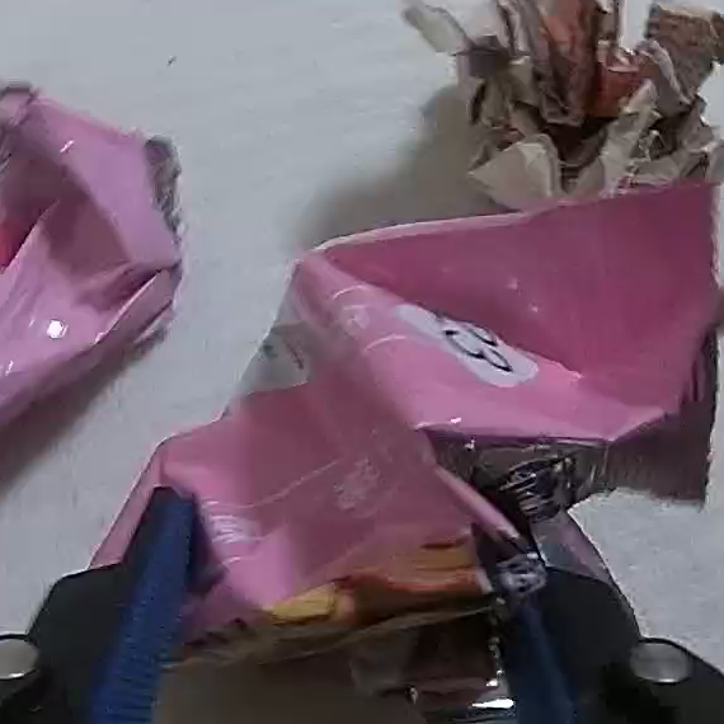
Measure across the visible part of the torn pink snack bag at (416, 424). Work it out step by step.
True size ~ 5.4 cm
Endpoints: (371, 232), (460, 611)
Size in the image = sqrt((460 - 371)**2 + (611 - 232)**2) = 389 px
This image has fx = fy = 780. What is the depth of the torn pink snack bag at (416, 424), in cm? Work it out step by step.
Depth = focal length * true size / size in the image = 780 * 5.4 / 389 = 10.8 cm
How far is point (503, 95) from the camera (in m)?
0.166
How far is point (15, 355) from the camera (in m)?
0.138
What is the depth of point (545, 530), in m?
0.099
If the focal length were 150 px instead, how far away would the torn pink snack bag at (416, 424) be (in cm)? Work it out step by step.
Depth = focal length * true size / size in the image = 150 * 5.4 / 389 = 2.1 cm
